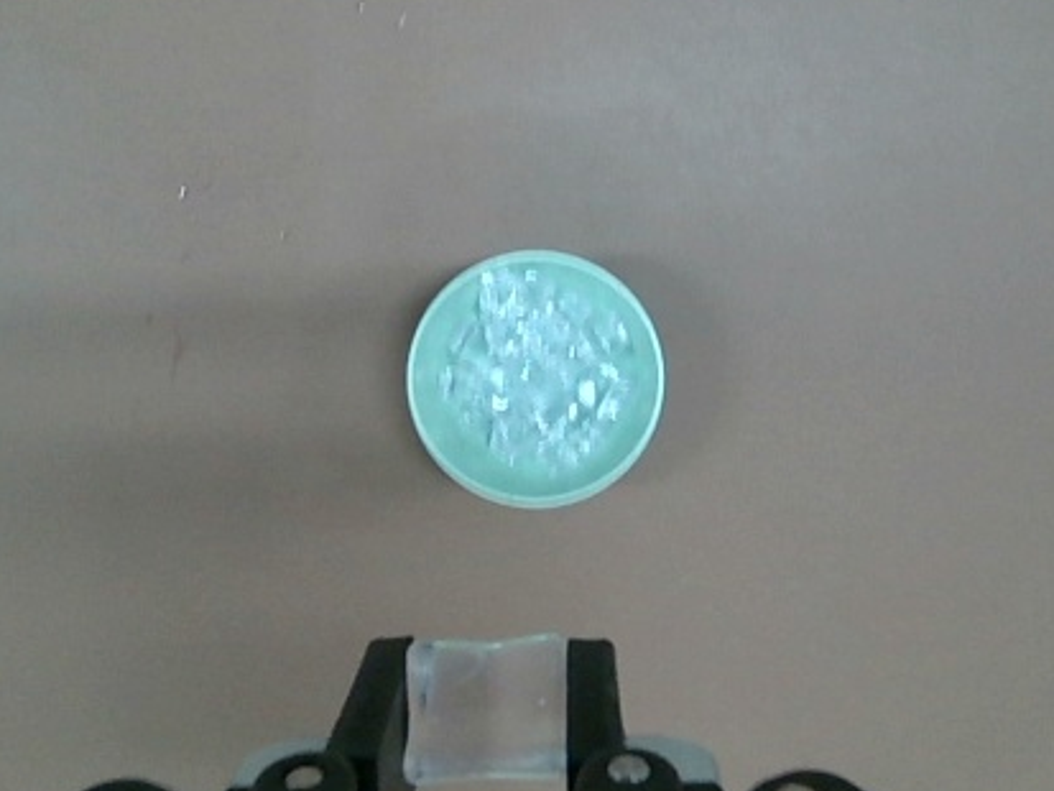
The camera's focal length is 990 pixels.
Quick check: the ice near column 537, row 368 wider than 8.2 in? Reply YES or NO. NO
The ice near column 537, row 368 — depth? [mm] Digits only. 540
